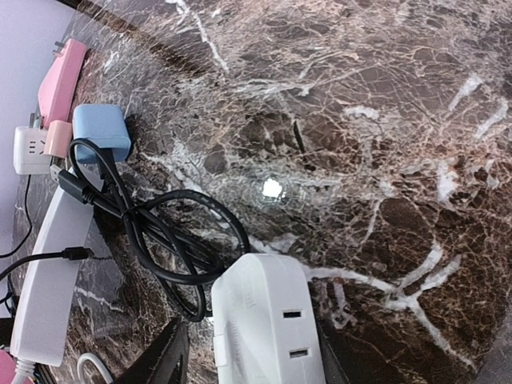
[request] What depth would a depth sensor at the camera report for the small white adapter at x=266, y=342? In inches, please.
[reply] 3.3 inches.
[request] What depth would a depth sensor at the camera report for the white plug at x=30, y=162? In inches, please.
[reply] 10.8 inches.
[request] How far must the end effector travel sideways and vertically to aim directly at the white plug at x=30, y=162? In inches, please.
[reply] Left by 11.1 inches, up by 0.2 inches.
[request] Tell me the sideways distance I'd have to cover to line up with the small white adapter at x=266, y=342. In inches, please.
[reply] Right by 0.2 inches.
